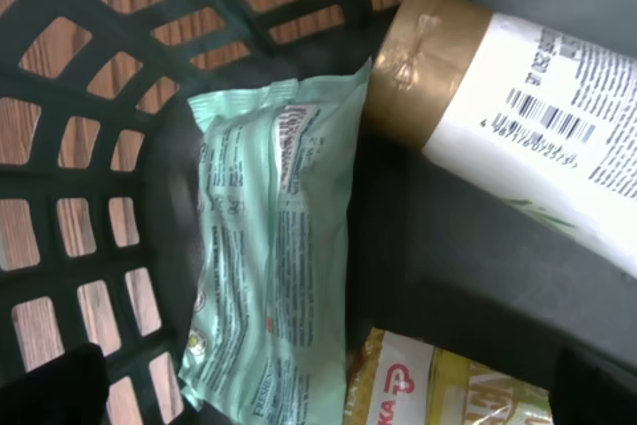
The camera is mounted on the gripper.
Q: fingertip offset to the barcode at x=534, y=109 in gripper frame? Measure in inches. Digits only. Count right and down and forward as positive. (2.4, -1.8, 2.0)
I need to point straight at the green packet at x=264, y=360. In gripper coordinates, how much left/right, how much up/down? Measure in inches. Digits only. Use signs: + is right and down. (-0.7, 1.5)
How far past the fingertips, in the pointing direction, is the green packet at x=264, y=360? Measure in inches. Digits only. 1.6
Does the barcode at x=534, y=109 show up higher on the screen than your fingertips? yes
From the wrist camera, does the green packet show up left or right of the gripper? left
